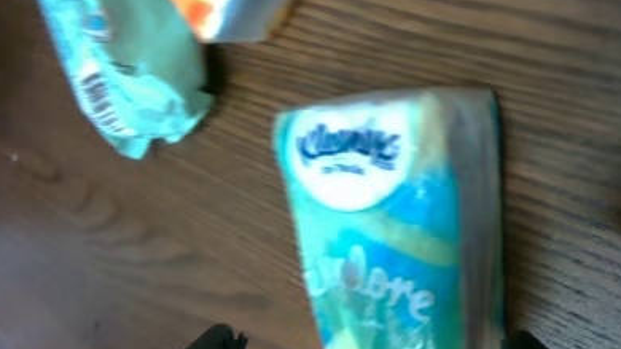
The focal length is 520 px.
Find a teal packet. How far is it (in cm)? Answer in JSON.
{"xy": [386, 153], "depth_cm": 11.2}
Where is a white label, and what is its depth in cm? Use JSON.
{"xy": [351, 145], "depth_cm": 11.7}
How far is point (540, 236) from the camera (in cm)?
12.7
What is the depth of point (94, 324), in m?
0.311
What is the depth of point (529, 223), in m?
0.128
